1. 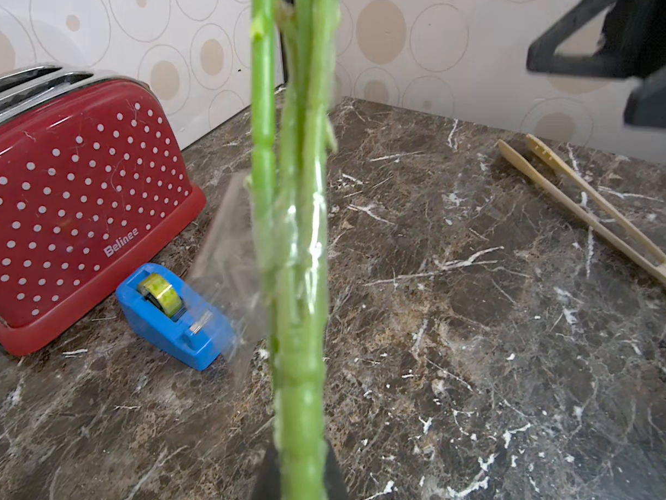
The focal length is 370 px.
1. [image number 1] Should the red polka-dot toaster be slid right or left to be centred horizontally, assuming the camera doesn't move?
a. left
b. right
b
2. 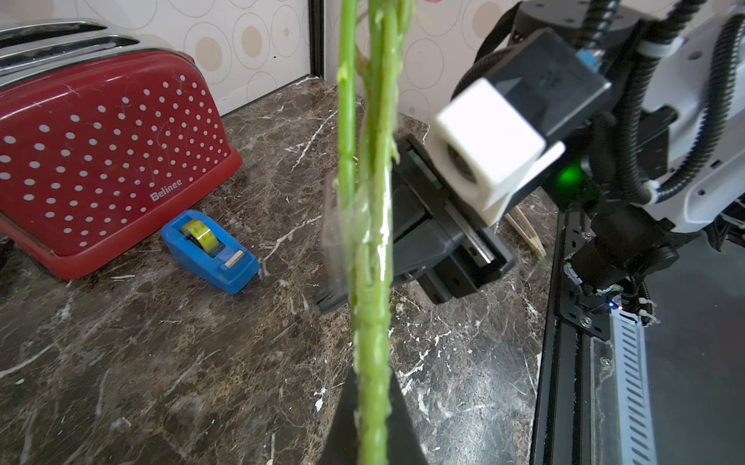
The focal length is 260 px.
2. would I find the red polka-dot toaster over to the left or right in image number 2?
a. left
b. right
a
